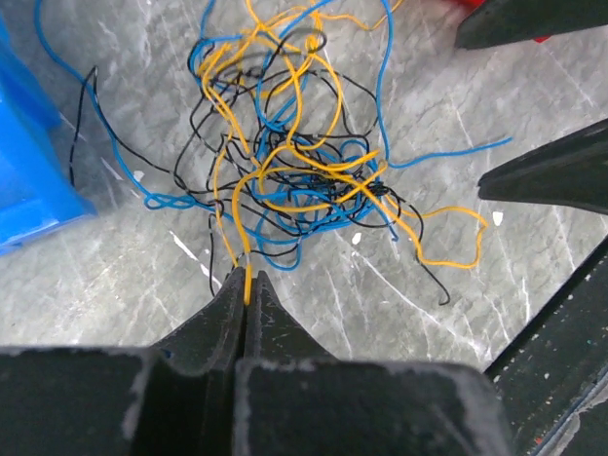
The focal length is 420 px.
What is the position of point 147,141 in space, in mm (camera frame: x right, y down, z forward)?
(-94, -52, 245)

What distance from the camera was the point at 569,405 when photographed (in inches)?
12.64

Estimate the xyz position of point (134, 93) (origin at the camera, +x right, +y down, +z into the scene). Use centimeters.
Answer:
(-10.1, -8.1, 24.3)

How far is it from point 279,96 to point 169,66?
70 mm

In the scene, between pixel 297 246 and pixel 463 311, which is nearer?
pixel 297 246

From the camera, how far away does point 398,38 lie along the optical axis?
0.288m

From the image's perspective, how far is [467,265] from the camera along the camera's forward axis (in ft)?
0.987

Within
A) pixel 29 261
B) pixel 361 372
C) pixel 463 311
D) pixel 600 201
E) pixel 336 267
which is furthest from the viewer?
pixel 463 311

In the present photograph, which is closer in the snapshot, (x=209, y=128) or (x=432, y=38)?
(x=209, y=128)

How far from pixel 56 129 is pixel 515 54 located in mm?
312

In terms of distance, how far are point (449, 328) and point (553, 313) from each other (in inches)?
3.33

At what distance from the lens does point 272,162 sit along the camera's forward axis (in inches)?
10.38

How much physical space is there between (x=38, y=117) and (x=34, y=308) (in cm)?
10.7

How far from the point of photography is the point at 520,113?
31.3cm

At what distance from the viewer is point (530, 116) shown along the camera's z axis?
31.5 cm

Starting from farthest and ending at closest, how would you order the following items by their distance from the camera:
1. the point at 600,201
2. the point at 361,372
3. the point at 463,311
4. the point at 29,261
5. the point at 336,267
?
the point at 463,311, the point at 336,267, the point at 29,261, the point at 600,201, the point at 361,372

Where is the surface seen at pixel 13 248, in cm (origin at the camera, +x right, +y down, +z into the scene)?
(-16.3, 1.2, 22.1)

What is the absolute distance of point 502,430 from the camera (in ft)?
0.105

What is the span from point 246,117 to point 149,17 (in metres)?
0.083

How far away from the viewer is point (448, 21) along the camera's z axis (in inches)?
11.72

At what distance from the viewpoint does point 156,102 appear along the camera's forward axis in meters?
0.246

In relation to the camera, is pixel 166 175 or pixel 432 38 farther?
pixel 432 38

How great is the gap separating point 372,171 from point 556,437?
234mm
